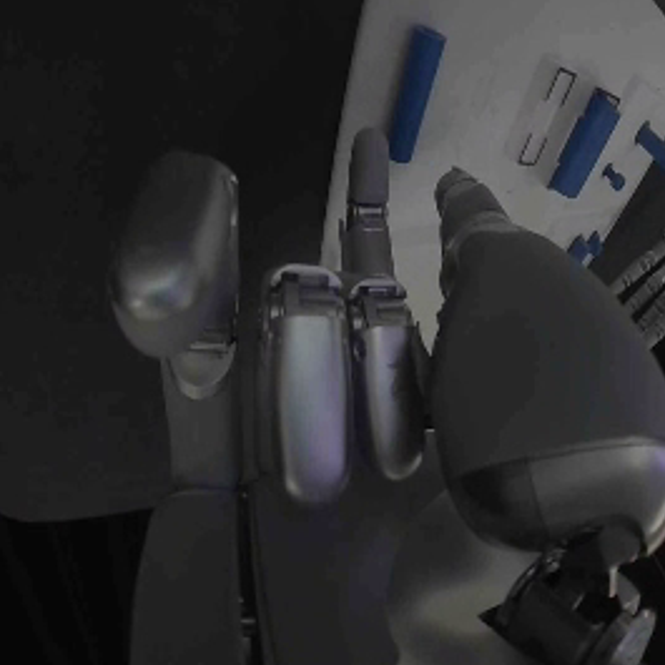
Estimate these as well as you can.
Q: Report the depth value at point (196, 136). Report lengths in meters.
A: 0.130 m.
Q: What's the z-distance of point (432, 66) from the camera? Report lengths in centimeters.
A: 11.7 cm.
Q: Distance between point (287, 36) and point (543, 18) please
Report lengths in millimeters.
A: 133 mm.
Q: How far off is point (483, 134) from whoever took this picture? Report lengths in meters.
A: 0.164 m.
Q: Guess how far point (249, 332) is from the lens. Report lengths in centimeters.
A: 23.3 cm.
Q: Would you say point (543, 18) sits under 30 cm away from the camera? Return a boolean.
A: True
